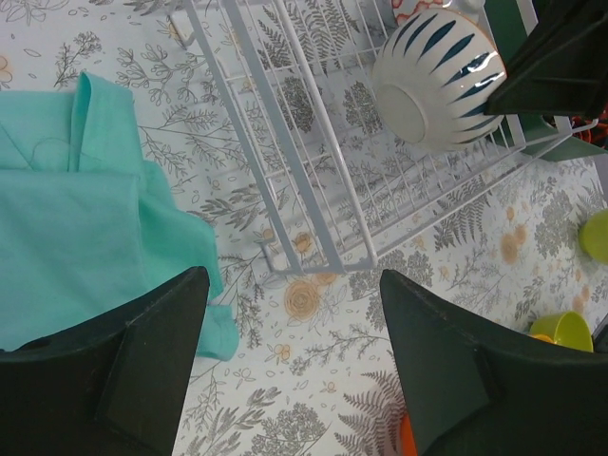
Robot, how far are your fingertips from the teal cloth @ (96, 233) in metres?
approximately 0.153 m
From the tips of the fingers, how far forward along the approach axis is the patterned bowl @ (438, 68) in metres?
approximately 0.161 m
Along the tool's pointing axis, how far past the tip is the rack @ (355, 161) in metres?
approximately 0.246 m
